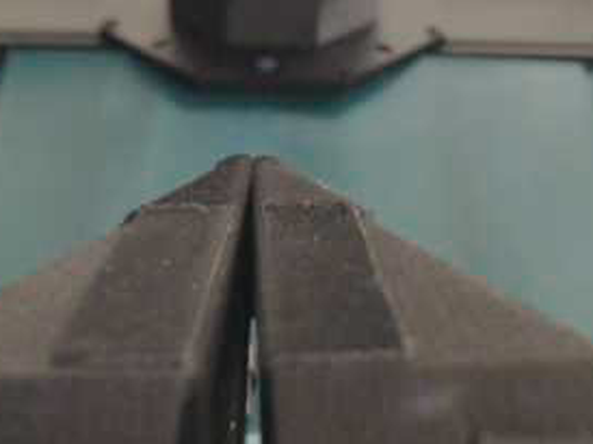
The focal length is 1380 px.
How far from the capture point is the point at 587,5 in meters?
0.818

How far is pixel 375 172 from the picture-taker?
0.645 m

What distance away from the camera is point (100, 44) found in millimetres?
743

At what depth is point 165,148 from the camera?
65.9 centimetres

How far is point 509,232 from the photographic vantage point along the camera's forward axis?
60.8 cm

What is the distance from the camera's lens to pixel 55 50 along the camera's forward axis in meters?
0.739

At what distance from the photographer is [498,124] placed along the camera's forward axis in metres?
0.688

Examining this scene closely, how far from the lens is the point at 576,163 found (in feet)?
2.167

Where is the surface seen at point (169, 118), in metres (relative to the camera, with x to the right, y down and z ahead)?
(-0.063, -0.052, 0.682)

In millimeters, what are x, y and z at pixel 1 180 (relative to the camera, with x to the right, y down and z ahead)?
(-136, -19, 631)

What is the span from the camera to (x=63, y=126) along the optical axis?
67.4cm
